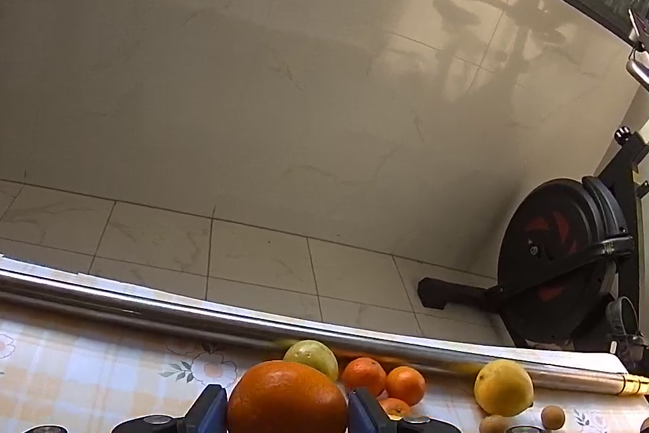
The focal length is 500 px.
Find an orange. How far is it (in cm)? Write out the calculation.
Location: (284, 411)
Endpoints: (226, 414), (346, 414)
Size in pixels = 346 − 226 = 120 px
Real size ≈ 3.0 cm
Depth = focal length × real size ÷ size in pixels = 500 × 3.0 ÷ 120 = 12.5 cm
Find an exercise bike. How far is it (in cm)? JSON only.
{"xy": [568, 286], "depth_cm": 112.0}
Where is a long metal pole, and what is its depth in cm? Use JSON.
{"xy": [251, 329], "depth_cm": 41.3}
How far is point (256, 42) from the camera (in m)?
1.130
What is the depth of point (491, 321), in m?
1.444
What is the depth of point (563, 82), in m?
1.188
